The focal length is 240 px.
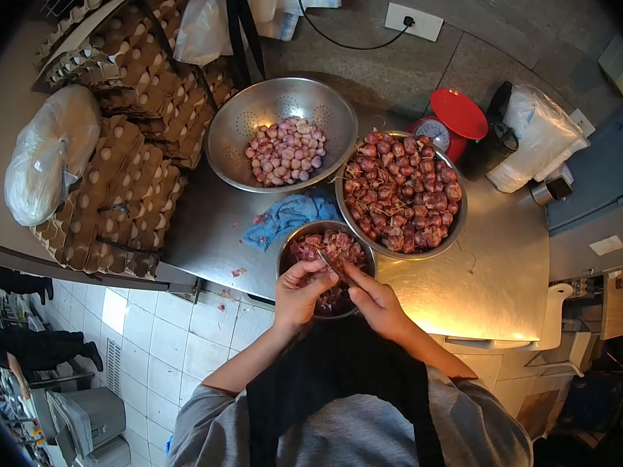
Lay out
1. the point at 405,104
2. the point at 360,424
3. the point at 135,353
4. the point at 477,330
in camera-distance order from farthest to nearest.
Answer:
1. the point at 135,353
2. the point at 405,104
3. the point at 477,330
4. the point at 360,424

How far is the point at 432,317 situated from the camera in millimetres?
491

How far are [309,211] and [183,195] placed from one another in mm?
358

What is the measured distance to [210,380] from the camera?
30.1 cm

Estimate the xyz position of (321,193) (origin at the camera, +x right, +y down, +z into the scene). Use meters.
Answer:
(0.022, -0.092, 0.548)

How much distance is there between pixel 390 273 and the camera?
51.9 centimetres

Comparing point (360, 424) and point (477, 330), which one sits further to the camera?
point (477, 330)

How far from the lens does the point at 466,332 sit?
1.565 ft

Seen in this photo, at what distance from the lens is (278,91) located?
0.539 meters

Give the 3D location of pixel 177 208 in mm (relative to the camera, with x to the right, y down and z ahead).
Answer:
(-364, -69, 576)

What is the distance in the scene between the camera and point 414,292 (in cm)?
50.5

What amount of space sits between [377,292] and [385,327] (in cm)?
5.0

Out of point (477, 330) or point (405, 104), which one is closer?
point (477, 330)

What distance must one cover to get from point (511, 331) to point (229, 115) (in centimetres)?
97.0

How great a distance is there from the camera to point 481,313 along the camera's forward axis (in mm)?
481

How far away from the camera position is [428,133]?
0.546m

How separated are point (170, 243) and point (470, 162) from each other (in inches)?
34.83

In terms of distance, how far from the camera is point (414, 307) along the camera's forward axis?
49.8 cm

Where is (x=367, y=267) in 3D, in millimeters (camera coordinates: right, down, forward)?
(108, 66, 451)

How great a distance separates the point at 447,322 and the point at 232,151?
26.72 inches

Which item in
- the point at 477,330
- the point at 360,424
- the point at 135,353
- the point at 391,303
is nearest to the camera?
the point at 360,424

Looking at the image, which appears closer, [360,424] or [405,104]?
[360,424]

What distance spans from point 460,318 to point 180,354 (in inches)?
62.69
